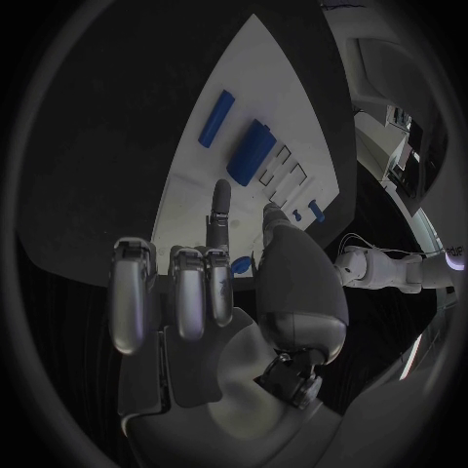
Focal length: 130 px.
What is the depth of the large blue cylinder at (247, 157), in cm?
12.6
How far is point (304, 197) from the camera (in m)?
0.250
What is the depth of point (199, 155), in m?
0.143
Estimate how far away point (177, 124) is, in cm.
11.4
